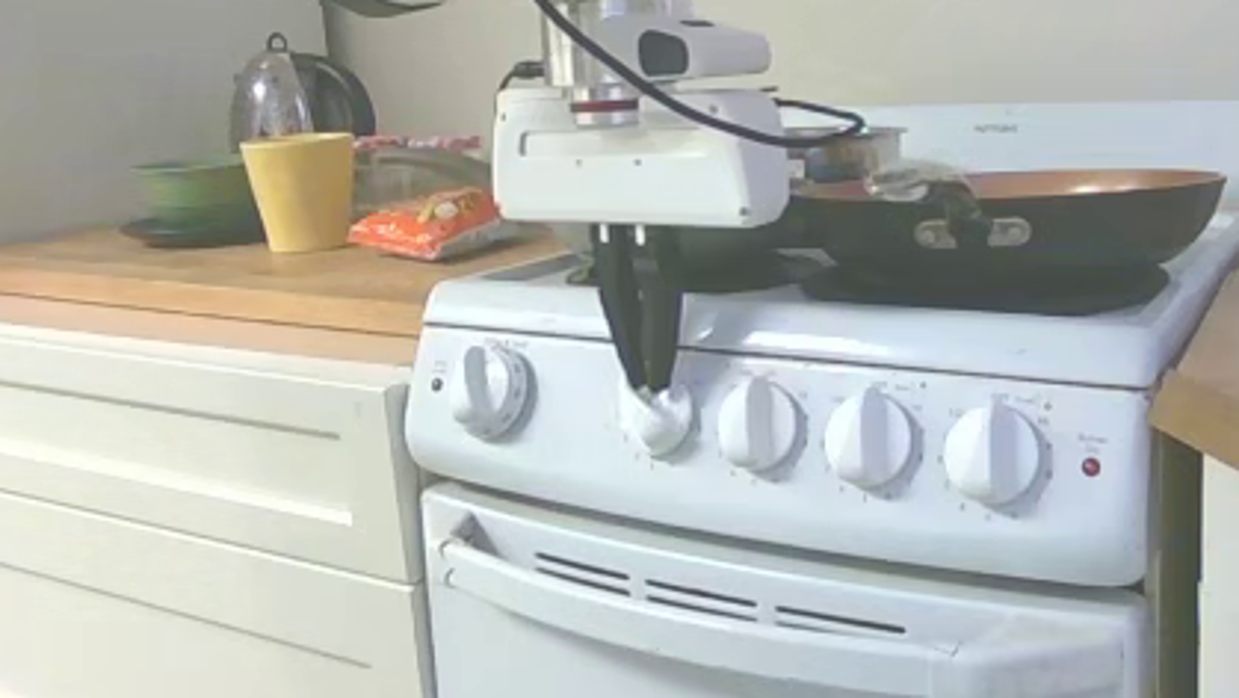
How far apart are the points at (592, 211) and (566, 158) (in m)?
0.04
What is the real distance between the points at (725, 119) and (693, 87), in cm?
2.6
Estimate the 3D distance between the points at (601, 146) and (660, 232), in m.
0.06
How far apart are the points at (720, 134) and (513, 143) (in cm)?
16.0
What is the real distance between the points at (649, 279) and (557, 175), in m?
0.08
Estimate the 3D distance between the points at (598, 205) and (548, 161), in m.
0.05
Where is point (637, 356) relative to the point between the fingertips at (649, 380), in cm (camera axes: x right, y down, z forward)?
-0.5, -1.6, -1.2
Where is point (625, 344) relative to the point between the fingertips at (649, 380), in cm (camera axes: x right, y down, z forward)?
-1.3, -2.2, -0.8
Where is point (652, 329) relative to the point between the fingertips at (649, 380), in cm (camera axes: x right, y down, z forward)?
0.4, -3.2, -2.0
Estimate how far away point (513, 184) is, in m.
0.71
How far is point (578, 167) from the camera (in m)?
0.68
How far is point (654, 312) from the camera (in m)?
0.67
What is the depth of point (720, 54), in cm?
60.5
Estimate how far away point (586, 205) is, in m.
0.68
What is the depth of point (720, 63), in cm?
60.5
